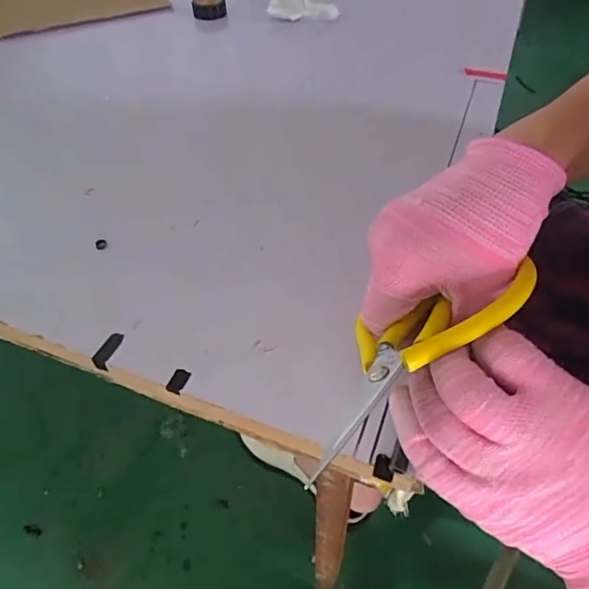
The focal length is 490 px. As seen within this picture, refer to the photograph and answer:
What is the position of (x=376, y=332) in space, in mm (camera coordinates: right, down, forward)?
(43, 19, 257)

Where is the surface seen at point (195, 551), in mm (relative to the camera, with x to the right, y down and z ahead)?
(-165, 428, 855)

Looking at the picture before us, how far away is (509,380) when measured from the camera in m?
0.213

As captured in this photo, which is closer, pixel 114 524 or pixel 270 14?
pixel 270 14

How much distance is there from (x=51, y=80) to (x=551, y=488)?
0.713 m

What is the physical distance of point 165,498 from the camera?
2.953 feet

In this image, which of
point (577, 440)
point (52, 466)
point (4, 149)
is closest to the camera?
point (577, 440)

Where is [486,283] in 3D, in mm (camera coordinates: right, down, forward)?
(95, -6, 238)

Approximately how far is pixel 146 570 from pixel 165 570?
3.1cm

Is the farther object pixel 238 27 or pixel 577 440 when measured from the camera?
pixel 238 27

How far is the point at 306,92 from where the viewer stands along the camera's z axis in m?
0.810

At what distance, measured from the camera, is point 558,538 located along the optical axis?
0.223 meters

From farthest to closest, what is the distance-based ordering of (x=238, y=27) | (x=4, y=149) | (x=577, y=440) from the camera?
(x=4, y=149)
(x=238, y=27)
(x=577, y=440)

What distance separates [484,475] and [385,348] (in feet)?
0.225

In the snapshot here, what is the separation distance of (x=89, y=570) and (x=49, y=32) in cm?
81.3

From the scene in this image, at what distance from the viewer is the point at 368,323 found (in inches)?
10.16

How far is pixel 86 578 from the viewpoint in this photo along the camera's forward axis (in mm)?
826

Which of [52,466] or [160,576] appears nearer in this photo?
[160,576]

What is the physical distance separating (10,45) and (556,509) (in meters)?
0.731

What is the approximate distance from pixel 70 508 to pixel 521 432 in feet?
2.983

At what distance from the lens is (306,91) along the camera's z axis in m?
0.808

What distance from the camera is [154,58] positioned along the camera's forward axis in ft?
2.023

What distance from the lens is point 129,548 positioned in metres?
0.855
